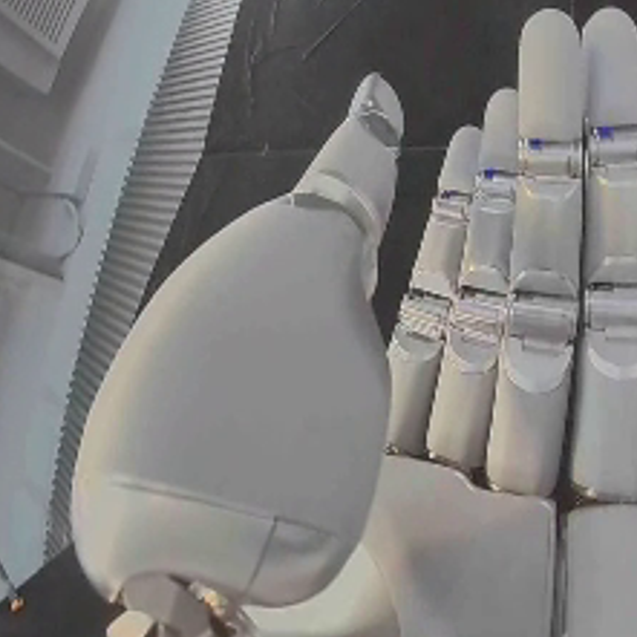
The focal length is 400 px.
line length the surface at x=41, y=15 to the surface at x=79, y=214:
0.95 meters.
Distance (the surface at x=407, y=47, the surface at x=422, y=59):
0.06 meters.
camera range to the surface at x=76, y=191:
1.75 meters.
